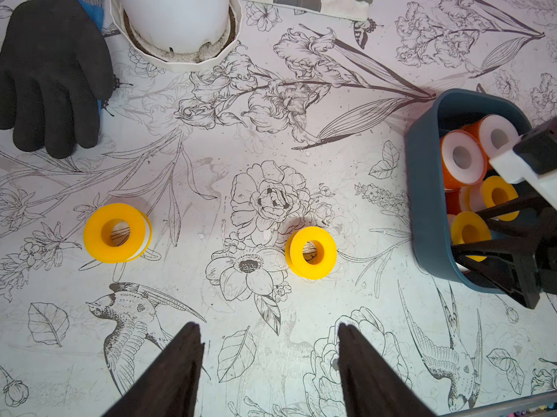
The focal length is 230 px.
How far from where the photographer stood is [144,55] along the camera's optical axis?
0.291 metres

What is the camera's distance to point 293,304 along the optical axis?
0.290m

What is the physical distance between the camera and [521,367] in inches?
13.48

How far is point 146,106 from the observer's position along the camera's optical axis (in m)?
0.293

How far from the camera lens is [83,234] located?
233mm

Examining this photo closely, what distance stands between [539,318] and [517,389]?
4.07 inches

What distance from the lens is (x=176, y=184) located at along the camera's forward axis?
0.285m

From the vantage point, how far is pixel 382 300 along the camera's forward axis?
315 mm

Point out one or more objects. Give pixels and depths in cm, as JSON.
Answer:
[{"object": "box", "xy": [426, 188], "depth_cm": 31.0}]

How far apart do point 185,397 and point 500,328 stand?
1.476 feet

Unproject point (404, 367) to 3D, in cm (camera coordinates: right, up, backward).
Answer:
(16.0, -19.0, -30.6)

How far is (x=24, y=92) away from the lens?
0.807ft

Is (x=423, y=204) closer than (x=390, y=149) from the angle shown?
Yes

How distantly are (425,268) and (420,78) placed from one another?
0.291 m

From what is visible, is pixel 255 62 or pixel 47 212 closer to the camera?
pixel 47 212

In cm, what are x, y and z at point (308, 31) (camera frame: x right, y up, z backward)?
(4.6, 26.0, -36.3)

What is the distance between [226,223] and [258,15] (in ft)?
0.987

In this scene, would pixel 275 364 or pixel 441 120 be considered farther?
pixel 441 120
